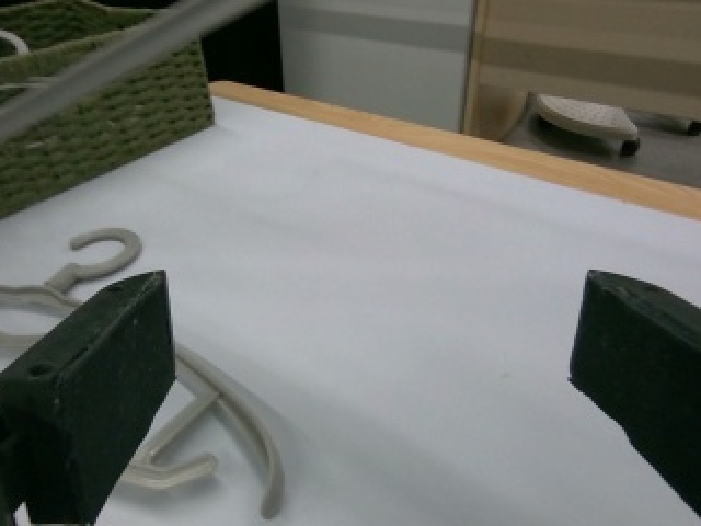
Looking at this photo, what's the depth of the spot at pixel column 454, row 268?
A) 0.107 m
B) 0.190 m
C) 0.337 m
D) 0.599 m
C
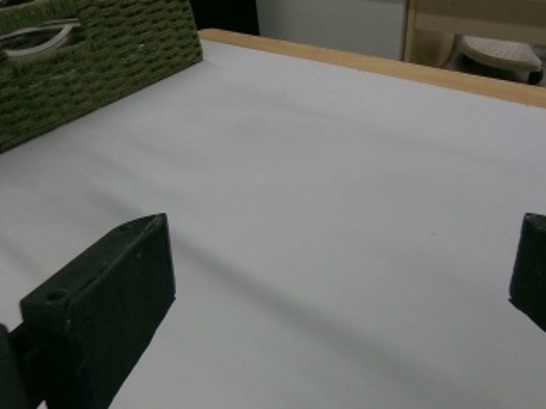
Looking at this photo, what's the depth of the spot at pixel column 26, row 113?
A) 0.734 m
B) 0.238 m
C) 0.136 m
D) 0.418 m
D
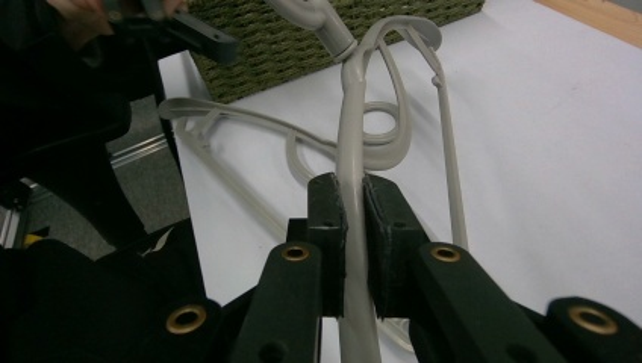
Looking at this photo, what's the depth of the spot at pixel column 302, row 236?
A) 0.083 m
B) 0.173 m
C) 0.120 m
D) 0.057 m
A
